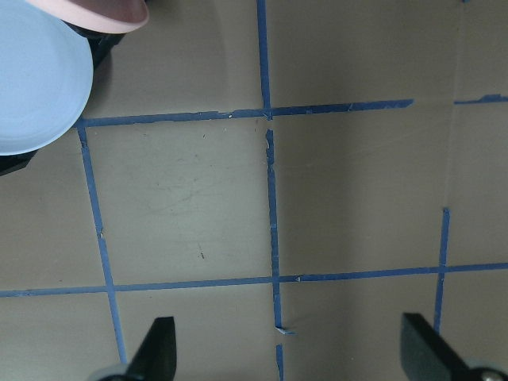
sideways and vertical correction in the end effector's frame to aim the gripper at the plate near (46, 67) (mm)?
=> Shift 245 mm left and 166 mm up.
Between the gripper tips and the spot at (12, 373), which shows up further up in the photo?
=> The gripper tips are further up in the photo.
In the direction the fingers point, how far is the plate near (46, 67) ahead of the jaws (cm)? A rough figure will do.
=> Approx. 26 cm.
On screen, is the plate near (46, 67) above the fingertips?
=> Yes.
